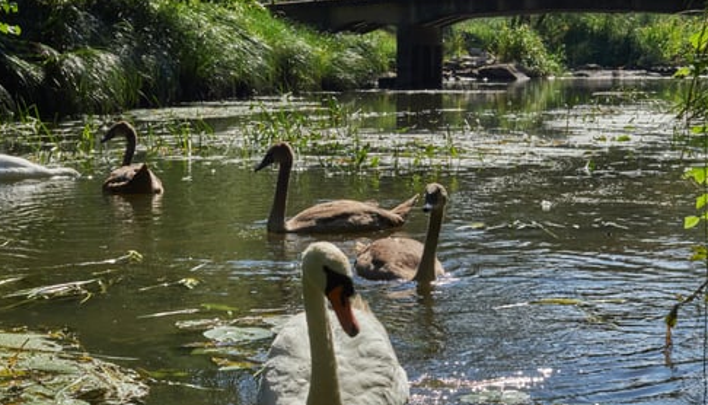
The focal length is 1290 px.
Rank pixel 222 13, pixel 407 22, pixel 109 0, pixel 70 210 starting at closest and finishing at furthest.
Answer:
pixel 70 210 → pixel 109 0 → pixel 222 13 → pixel 407 22

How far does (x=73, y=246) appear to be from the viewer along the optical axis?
9347mm

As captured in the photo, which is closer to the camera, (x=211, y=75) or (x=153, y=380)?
(x=153, y=380)

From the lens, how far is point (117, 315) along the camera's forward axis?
23.6ft

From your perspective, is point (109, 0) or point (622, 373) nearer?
point (622, 373)

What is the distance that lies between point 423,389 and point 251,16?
24.8 m

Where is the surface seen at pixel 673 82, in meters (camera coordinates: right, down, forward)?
(7.81, -2.96, 32.07)

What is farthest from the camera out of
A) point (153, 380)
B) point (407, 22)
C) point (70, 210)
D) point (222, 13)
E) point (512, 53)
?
point (512, 53)

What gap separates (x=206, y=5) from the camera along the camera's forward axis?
28234 millimetres

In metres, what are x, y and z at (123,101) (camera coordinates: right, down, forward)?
(-3.85, -1.69, 21.23)

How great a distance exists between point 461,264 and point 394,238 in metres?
0.50

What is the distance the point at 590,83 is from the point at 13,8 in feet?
82.0

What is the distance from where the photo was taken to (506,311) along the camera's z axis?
753cm

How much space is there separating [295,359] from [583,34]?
44722 millimetres

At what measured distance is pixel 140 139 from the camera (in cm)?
1686

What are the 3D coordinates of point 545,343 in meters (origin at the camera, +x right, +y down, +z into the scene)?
(0.99, 0.72, 6.78)

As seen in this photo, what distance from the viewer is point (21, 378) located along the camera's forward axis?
225 inches

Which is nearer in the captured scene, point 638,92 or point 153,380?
point 153,380

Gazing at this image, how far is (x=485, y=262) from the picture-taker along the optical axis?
29.6 feet

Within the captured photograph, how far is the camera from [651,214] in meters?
10.9

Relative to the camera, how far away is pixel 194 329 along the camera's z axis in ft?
22.6

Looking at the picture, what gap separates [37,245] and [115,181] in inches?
104

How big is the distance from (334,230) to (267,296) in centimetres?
219
